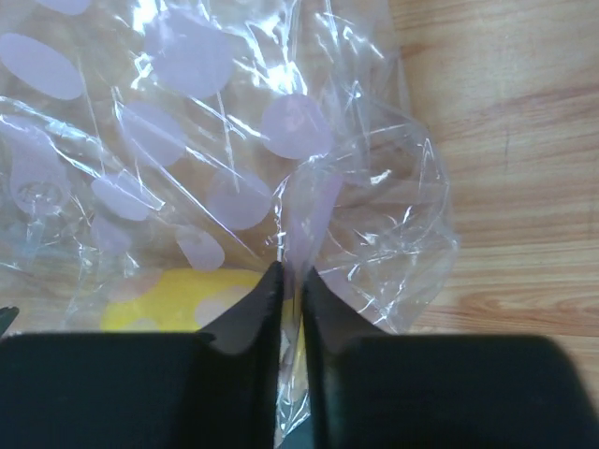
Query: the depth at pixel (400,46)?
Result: 4.9 in
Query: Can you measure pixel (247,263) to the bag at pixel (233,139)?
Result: 2.6 in
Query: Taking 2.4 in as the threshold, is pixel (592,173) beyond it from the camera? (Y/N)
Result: Y
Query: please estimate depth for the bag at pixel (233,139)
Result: 6.2 in
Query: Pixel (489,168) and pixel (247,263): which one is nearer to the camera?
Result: Pixel (489,168)
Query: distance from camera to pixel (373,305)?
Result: 6.8 in
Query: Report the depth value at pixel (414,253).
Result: 6.3 in
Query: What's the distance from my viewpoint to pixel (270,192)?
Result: 6.5 in
